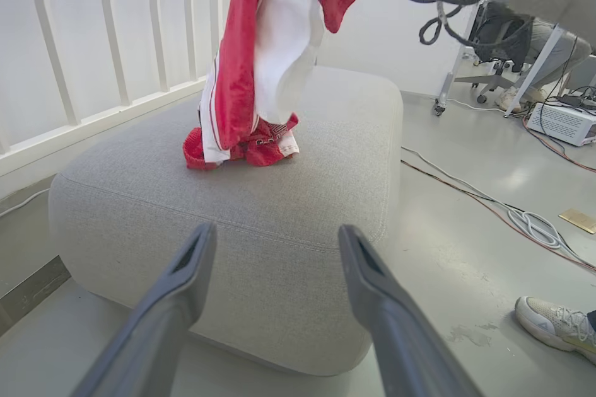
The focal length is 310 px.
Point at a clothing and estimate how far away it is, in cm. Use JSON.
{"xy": [557, 60], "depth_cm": 197.9}
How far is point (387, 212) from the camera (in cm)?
43.4
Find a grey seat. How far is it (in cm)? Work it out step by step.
Location: (130, 202)
Endpoints: (65, 169), (390, 234)
Span in pixels = sqrt((390 - 65)**2 + (234 - 169)**2) = 331 px
True span ~ 47.9 cm
Distance from the camera = focal length * true span / span in pixels = 310 * 47.9 / 331 = 44.9 cm
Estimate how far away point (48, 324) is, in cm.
59.2
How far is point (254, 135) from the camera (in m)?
0.432
